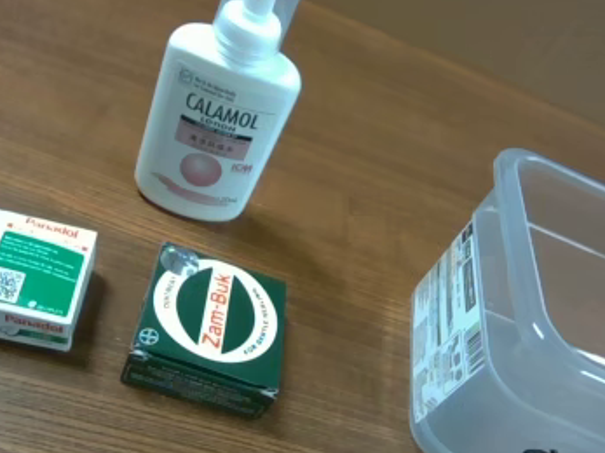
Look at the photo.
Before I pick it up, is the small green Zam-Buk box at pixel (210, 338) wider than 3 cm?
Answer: Yes.
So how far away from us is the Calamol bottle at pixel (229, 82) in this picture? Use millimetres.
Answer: 243 mm.
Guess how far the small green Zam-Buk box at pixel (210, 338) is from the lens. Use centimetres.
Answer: 23.2 cm.
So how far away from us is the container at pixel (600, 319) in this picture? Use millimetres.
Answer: 325 mm.
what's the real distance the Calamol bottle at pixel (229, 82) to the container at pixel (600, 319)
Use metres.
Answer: 0.252 m.
